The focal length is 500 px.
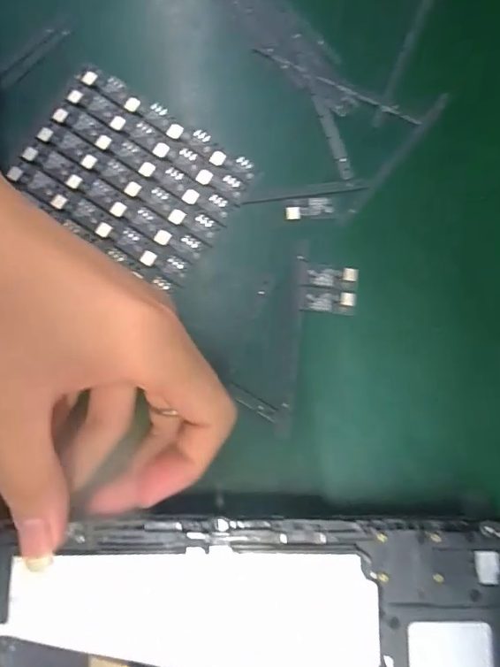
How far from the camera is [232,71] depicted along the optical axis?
10.20 inches

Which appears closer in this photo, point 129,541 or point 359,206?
point 129,541

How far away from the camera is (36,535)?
0.590 feet

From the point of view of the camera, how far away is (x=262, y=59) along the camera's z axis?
258mm

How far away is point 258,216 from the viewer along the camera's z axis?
243 millimetres

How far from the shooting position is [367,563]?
195 mm

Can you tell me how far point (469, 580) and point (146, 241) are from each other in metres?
0.201

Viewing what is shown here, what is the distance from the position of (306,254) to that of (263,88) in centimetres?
9.3

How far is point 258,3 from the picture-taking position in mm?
262

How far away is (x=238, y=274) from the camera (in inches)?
9.34

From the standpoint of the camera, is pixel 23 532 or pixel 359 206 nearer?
pixel 23 532

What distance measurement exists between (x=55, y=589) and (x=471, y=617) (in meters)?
0.162

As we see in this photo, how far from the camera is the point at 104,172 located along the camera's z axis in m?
0.239

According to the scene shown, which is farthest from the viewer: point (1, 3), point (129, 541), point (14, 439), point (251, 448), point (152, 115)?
point (1, 3)

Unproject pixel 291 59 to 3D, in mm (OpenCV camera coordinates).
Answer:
(22, -141, 256)

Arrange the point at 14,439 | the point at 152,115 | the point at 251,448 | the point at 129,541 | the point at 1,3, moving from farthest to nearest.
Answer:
the point at 1,3 > the point at 152,115 > the point at 251,448 > the point at 129,541 > the point at 14,439

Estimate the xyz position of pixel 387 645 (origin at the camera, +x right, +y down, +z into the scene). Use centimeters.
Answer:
(5.3, 12.1, 19.2)

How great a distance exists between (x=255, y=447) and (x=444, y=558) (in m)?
0.088

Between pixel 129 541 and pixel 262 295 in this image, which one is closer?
pixel 129 541

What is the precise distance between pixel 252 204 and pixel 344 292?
0.204 ft

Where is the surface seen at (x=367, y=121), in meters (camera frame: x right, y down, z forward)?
(0.061, -0.109, 0.255)

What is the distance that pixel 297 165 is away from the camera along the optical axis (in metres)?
0.248
